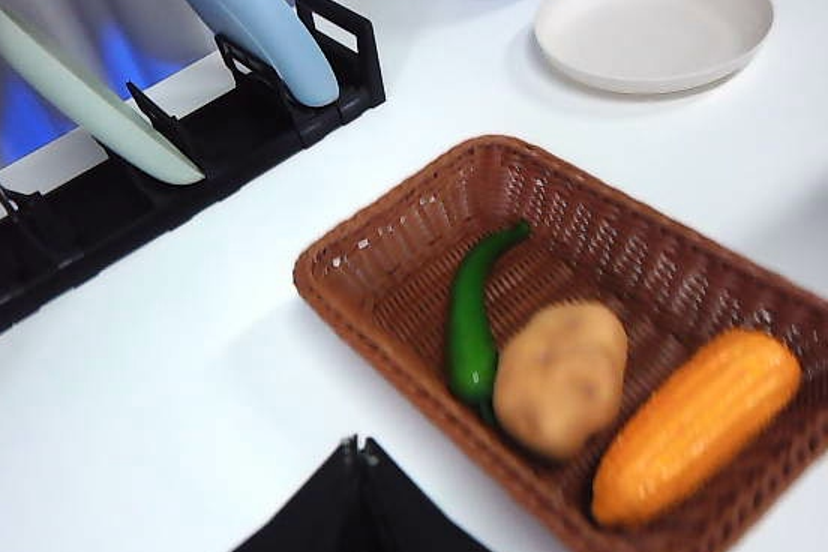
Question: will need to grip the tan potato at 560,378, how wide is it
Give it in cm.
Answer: 8 centimeters

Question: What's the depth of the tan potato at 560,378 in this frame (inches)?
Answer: 14 inches

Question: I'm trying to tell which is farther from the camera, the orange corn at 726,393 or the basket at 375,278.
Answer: the basket

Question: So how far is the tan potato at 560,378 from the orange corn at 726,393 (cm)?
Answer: 8 centimeters

